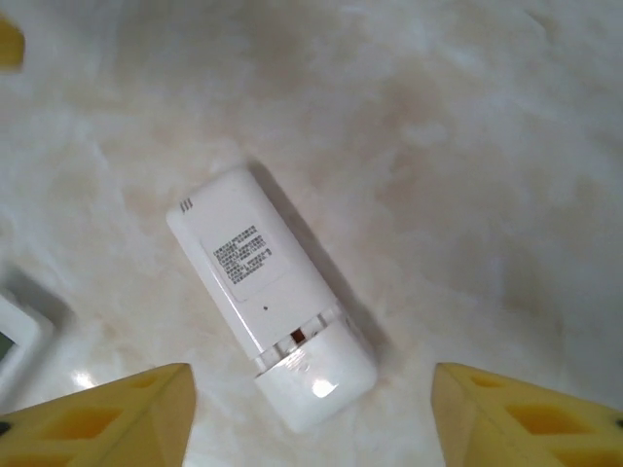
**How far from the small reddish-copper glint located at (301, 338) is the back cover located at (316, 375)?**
0.019 m

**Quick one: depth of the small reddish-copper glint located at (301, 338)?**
0.191 m

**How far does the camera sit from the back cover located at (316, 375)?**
0.183 m

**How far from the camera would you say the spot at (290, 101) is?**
0.233 m

